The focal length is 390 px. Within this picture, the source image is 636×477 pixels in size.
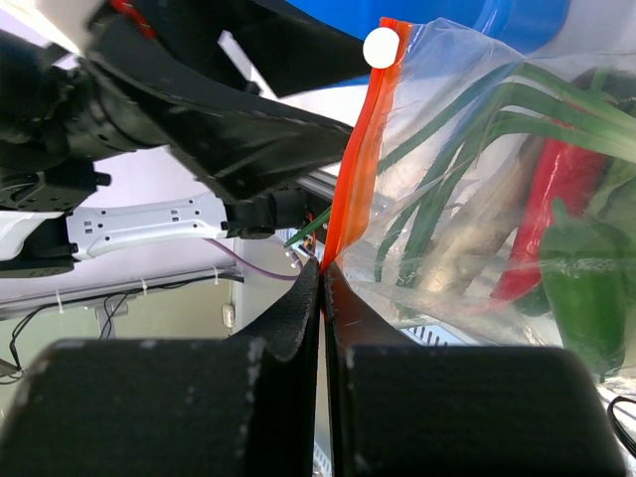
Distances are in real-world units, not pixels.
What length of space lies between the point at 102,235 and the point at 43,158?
0.970ft

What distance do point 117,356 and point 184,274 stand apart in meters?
0.947

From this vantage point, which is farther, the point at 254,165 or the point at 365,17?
the point at 365,17

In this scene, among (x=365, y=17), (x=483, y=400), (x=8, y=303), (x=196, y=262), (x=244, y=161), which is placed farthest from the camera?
(x=196, y=262)

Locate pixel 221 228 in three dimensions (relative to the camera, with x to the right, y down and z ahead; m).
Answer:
(-0.140, 0.020, 0.547)

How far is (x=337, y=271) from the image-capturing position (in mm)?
144

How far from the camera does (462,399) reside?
1.42 inches

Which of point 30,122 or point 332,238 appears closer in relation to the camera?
point 332,238

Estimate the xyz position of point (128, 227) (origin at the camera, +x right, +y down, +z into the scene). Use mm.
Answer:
(-250, 19, 504)

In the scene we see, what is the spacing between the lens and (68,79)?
0.215m

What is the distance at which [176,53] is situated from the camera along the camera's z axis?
0.615 feet

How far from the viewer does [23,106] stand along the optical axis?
20.0 cm

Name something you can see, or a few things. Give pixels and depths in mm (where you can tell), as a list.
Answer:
- red chili [544, 193]
- orange-red zipper [360, 149]: 173 mm

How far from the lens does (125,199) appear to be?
31.18 inches

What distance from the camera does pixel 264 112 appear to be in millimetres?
169

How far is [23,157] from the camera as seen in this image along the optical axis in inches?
8.59

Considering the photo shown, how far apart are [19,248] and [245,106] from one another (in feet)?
1.280

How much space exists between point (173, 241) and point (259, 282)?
0.721ft
